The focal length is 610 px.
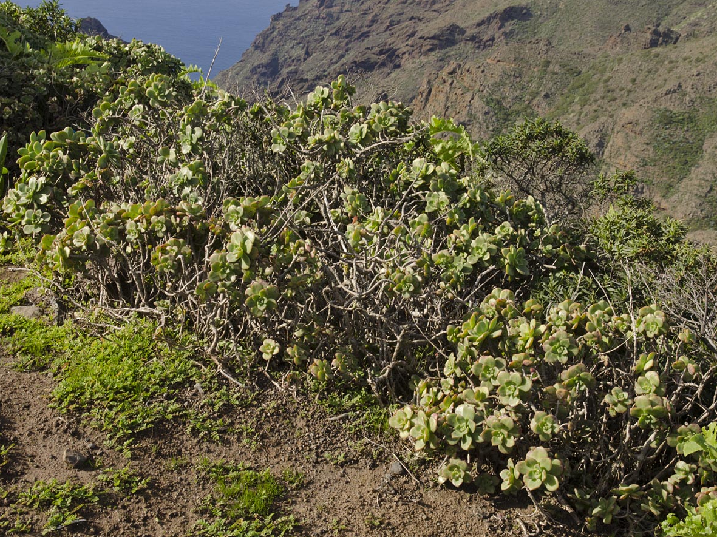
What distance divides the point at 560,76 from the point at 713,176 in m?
16.8

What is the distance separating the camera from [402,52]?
209 feet

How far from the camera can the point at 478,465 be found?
110 inches

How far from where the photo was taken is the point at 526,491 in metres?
2.79

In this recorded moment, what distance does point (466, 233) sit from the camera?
333cm

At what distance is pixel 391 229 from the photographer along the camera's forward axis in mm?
3678

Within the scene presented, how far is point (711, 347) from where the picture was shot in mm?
2880

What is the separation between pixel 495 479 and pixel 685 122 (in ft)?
118

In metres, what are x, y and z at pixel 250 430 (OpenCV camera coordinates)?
(-0.53, 0.80, 2.99)

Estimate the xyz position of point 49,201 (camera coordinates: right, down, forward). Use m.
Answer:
(-1.88, -0.41, 3.70)

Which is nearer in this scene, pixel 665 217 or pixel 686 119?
pixel 665 217

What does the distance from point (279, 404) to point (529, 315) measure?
1359 millimetres

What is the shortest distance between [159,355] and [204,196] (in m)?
0.99

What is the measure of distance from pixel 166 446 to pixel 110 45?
17.2ft

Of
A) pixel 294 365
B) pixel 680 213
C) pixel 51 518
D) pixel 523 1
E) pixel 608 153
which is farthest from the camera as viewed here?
pixel 523 1

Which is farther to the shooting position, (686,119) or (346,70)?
(686,119)

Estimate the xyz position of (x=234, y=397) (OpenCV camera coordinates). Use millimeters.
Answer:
(-641, 669, 3135)

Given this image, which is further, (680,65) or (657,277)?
(680,65)

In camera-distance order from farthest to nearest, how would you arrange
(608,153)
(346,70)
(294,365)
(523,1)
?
(523,1) > (608,153) > (346,70) > (294,365)

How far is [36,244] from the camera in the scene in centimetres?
426

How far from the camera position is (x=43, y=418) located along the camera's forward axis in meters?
2.89

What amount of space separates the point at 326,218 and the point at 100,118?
5.50ft

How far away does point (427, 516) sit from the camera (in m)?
2.66
